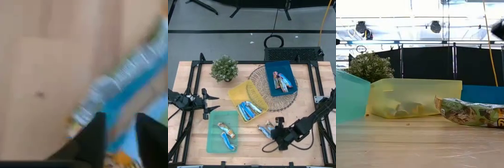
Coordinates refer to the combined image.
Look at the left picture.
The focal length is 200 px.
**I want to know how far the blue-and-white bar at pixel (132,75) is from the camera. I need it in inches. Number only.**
6.6

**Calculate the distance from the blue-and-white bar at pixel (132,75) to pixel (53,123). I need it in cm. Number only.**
8.0

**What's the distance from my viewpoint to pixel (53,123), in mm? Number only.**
174

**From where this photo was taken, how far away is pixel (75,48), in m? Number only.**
0.188

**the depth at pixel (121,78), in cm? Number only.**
16.8

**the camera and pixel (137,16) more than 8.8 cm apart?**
yes

